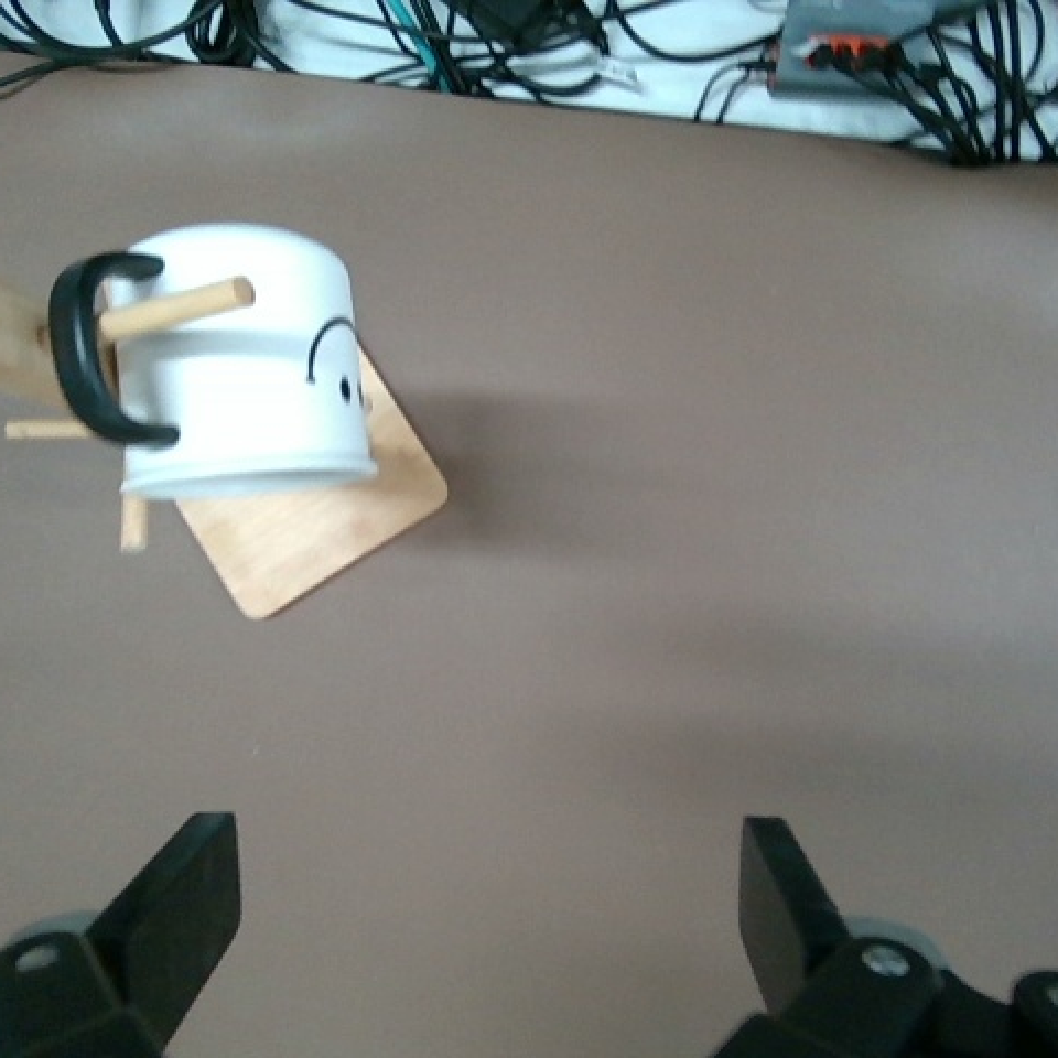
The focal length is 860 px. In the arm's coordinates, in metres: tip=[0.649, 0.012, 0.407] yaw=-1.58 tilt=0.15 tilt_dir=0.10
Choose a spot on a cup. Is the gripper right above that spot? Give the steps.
Cup: at (239, 364)
Going straight down, the gripper lands at: (540, 669)
Error right in the picture ≈ -0.093 m
Error up in the picture ≈ 0.132 m
Picture right, in the arm's axes = (cos(yaw), sin(yaw)) = (cos(-1.58), sin(-1.58)) = (-0.009, -1.000)
Picture up, in the arm's axes = (-sin(yaw), cos(yaw)) = (1.000, -0.009)
Move = error right × picture right + error up × picture up = -0.093 × (-0.009, -1.000) + 0.132 × (1.000, -0.009) = (0.133, 0.092) m
Goal = tip + move = (0.649, 0.012) + (0.133, 0.092) = (0.782, 0.104) m
Distance to move = √(0.133² + 0.092²) = 0.162 m
Lined up (within 0.02 m)? 0.162 ≥ 0.02, so no
